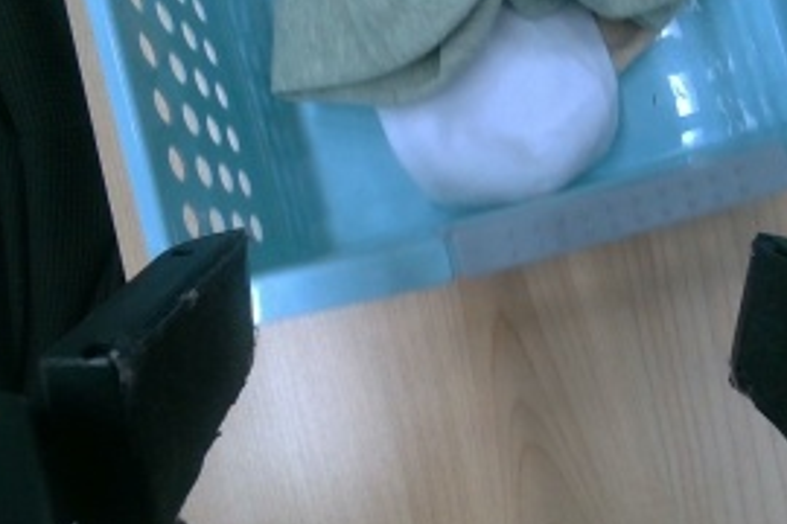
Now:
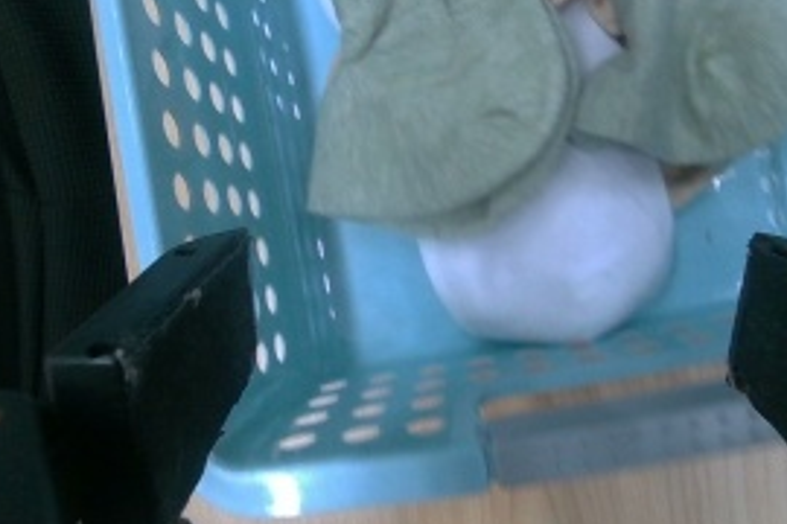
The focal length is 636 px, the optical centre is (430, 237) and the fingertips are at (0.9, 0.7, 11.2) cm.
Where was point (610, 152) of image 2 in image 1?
[551, 19]
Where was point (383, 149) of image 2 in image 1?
[337, 21]
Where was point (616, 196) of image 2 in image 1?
[560, 57]
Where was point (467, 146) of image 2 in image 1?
[414, 9]
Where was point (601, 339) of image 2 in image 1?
[559, 190]
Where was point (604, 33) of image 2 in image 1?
out of view
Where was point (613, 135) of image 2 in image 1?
out of view
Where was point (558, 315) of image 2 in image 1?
[516, 170]
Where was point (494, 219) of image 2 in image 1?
[445, 76]
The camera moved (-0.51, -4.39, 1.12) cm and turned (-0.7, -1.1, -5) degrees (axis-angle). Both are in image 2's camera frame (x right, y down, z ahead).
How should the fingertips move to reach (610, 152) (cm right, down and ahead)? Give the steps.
In image 1: (551, 19)
Lens distortion: small
With the camera's turn undone = (551, 19) rotated by (0.7, 1.1, 5) degrees = (583, 21)
Shift in y = 21 - 152 = -131 px
Pixels from centre = 21 - 237 = -216 px
Depth = (focal length * move down - pixels from centre * move ahead) / shift = (636 * (-4.39) - (-216) * 1.12) / (-131) = (-2792.04 - (-241.92)) / (-131) = -2550.12 / (-131) = 19.5 cm
Right of the camera = (x - centre x) * depth / focal length = (610 - 430) * 19.5 / 636 = 5.5 cm
Down from the camera = (y - centre y) * depth / focal length = (152 - 237) * 19.5 / 636 = -2.6 cm
From the fingertips = (right, down, depth) - fingertips = (5.5, -2.6, 19.5) - (0.9, 0.7, 11.2) = (4.6, -3.3, 8.3) cm
Would the fingertips close on that exact spot? no
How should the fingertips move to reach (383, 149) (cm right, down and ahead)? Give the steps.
In image 1: (337, 21)
Lens distortion: small
With the camera's turn undone = (337, 21) rotated by (0.7, 1.1, 5) degrees = (369, 6)
Shift in y = 6 - 149 = -143 px
Pixels from centre = 6 - 237 = -231 px
Depth = (focal length * move down - pixels from centre * move ahead) / shift = (636 * (-4.39) - (-231) * 1.12) / (-143) = (-2792.04 - (-258.72)) / (-143) = -2533.32 / (-143) = 17.7 cm
Right of the camera = (x - centre x) * depth / focal length = (383 - 430) * 17.7 / 636 = -1.3 cm
Down from the camera = (y - centre y) * depth / focal length = (149 - 237) * 17.7 / 636 = -2.4 cm
From the fingertips = (right, down, depth) - fingertips = (-1.3, -2.4, 17.7) - (0.9, 0.7, 11.2) = (-2.2, -3.1, 6.5) cm
Would the fingertips close on that exact spot? no
